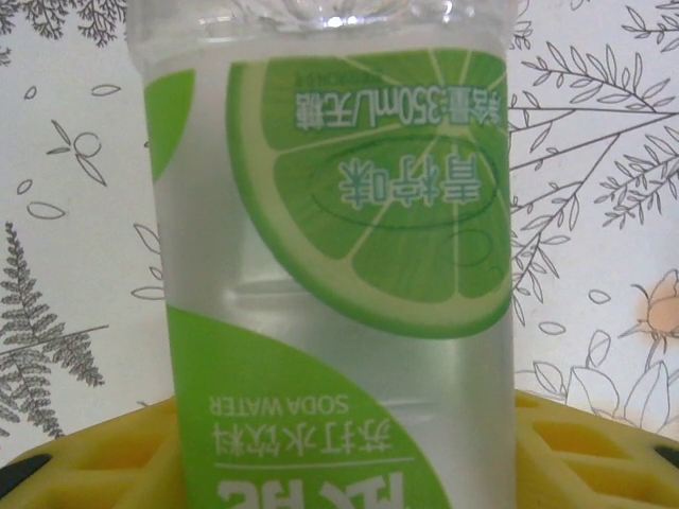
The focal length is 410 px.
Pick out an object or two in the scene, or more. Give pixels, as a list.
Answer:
- lime-green soda water label (340, 266)

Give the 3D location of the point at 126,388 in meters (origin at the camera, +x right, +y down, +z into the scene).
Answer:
(-0.060, 0.037, 0.113)

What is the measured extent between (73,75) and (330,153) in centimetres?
9.5

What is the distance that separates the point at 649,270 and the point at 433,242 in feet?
0.309

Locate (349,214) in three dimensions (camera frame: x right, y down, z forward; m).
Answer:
(0.001, -0.005, 0.053)

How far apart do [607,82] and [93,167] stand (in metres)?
0.139

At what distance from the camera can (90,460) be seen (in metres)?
0.066

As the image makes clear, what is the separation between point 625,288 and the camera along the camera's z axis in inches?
4.47

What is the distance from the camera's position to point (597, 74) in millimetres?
110

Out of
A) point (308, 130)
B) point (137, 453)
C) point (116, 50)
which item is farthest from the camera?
point (116, 50)

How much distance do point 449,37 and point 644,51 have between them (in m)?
0.091

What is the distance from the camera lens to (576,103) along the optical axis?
4.34 inches

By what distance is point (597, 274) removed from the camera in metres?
0.113

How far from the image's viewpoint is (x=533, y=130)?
110 millimetres

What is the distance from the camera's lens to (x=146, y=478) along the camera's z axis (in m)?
0.059

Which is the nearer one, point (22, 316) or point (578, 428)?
point (578, 428)

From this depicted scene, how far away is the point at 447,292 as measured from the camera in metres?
0.055

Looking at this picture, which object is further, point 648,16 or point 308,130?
point 648,16
